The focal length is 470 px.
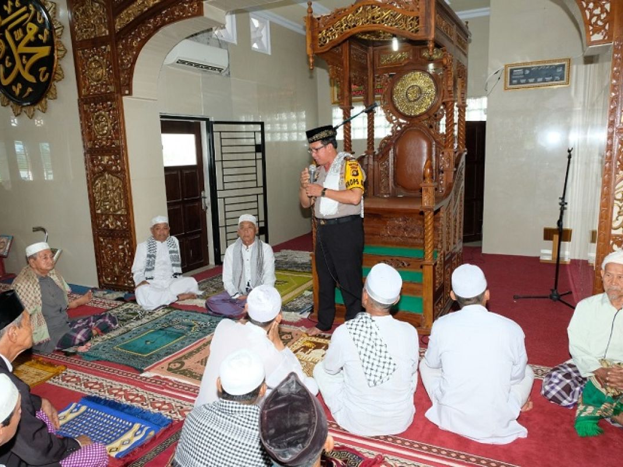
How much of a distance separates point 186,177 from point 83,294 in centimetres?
195

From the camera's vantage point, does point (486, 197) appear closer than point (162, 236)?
No

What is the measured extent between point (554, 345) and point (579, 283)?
1.62 metres

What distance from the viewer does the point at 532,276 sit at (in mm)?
5511

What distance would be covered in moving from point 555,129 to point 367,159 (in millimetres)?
2597

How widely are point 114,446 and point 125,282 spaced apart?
3127 millimetres

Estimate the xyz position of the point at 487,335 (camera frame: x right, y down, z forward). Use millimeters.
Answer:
(811, 472, 2188)

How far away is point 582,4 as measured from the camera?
10.1 feet

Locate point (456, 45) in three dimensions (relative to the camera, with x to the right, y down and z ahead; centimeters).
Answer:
(142, -184, 464)

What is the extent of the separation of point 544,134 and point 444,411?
498 centimetres

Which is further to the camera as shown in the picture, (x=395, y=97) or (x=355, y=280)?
(x=395, y=97)

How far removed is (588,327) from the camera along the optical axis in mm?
2634

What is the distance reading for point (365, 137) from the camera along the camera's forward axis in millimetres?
8594

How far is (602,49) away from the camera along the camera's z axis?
324 cm

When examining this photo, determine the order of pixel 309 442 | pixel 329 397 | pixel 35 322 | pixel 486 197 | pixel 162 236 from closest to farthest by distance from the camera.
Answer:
pixel 309 442 → pixel 329 397 → pixel 35 322 → pixel 162 236 → pixel 486 197

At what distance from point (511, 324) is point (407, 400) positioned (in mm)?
638

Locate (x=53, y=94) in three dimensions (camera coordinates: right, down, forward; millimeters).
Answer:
(-2939, -1585, 5300)

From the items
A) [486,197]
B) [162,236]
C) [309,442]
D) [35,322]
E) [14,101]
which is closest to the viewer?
[309,442]

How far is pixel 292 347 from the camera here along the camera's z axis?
3.61m

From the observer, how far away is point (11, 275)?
6.28 metres

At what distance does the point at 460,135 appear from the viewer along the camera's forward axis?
5229 millimetres

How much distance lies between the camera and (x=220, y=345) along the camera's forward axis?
2076mm

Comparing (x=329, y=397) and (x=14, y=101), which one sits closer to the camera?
(x=329, y=397)
